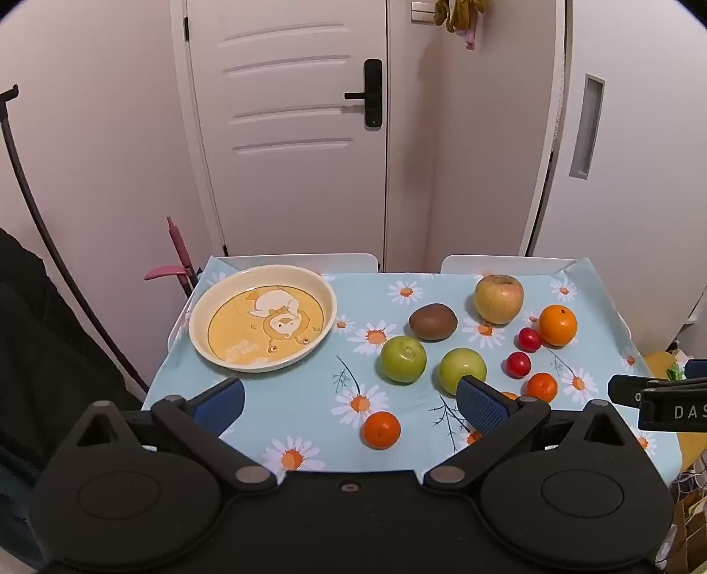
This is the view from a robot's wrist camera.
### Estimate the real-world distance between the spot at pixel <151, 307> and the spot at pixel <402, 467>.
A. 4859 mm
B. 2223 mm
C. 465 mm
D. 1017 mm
D

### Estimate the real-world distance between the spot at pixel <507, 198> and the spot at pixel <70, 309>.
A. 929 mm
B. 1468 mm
A

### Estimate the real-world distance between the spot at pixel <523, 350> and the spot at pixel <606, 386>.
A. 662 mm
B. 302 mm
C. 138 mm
C

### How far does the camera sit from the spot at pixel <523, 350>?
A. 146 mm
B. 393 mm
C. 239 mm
B

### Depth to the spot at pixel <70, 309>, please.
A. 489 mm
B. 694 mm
A

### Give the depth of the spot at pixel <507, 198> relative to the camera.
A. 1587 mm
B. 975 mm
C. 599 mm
C

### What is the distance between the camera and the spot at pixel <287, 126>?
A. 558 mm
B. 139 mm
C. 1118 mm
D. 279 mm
C

